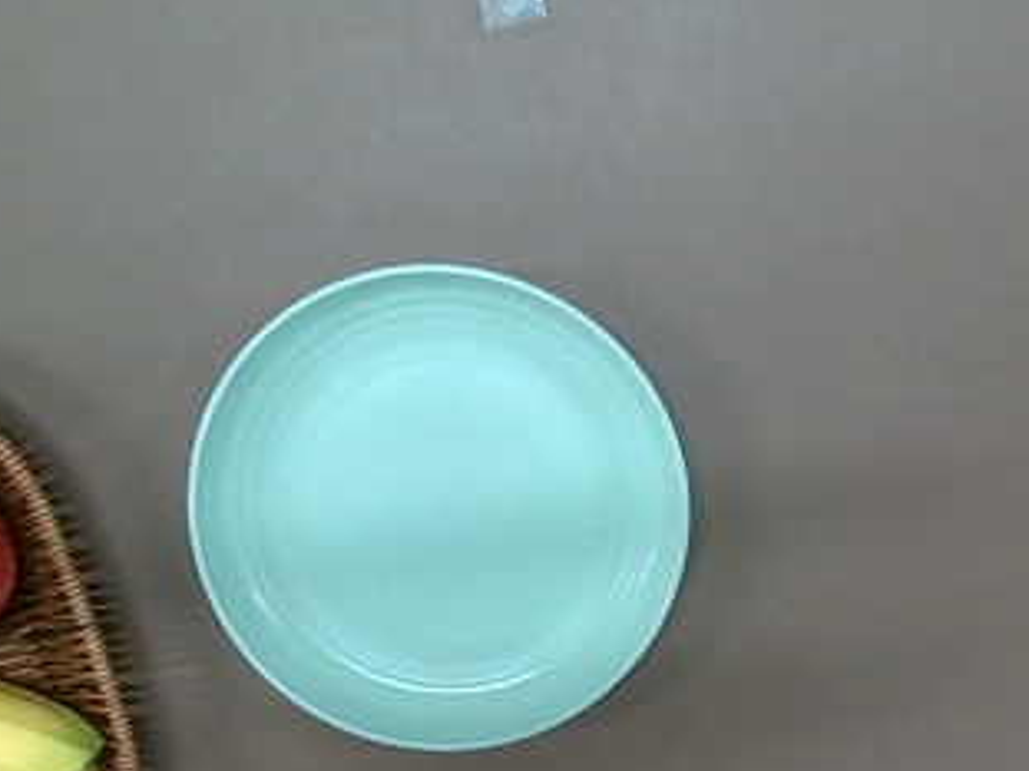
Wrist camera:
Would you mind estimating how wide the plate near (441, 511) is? 19.8 centimeters
